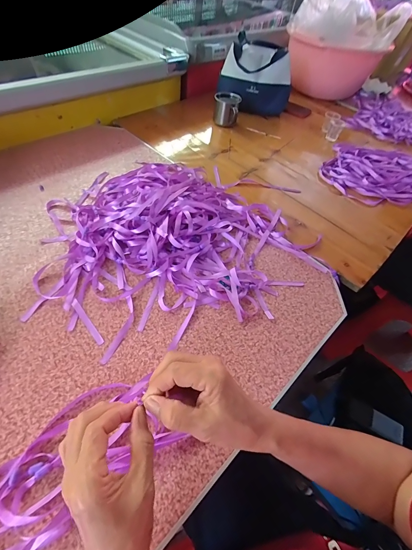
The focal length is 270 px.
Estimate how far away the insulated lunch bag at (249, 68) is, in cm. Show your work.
Endpoints: (272, 43), (243, 112)
True size ≈ 26.3 cm
Size in the image = sqrt((272 - 243)^2 + (112 - 43)^2) = 75 px
Distance from the camera = focal length * true size / size in the image = 270 * 26.3 / 75 = 94.7 cm
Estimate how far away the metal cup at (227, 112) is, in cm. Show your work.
Endpoints: (227, 92), (227, 127)
True size ≈ 11.6 cm
Size in the image = 127 - 92 = 35 px
Distance from the camera = focal length * true size / size in the image = 270 * 11.6 / 35 = 89.5 cm
